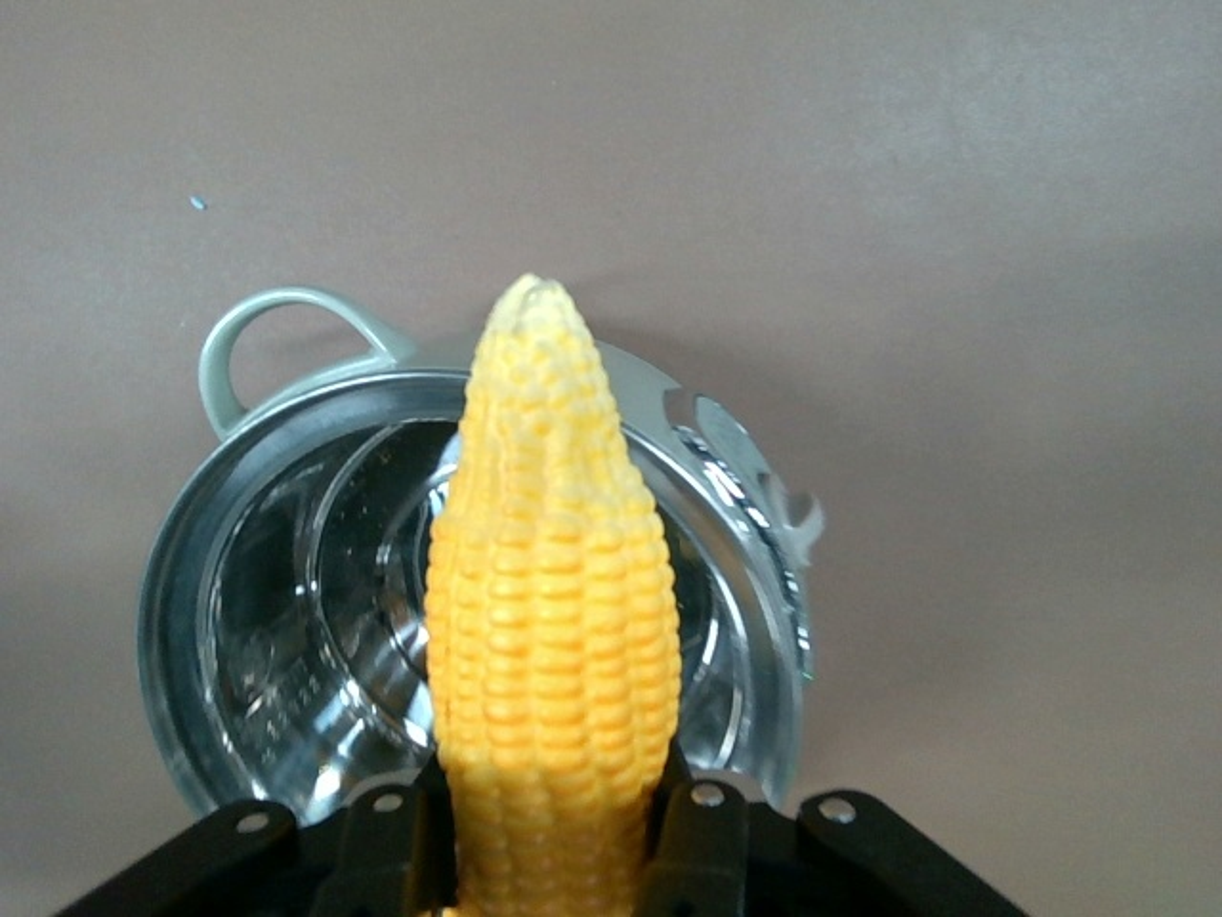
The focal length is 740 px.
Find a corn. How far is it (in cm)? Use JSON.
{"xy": [548, 597], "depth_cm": 11.4}
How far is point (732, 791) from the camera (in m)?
0.117
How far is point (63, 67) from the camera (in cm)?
34.0
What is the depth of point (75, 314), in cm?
37.0
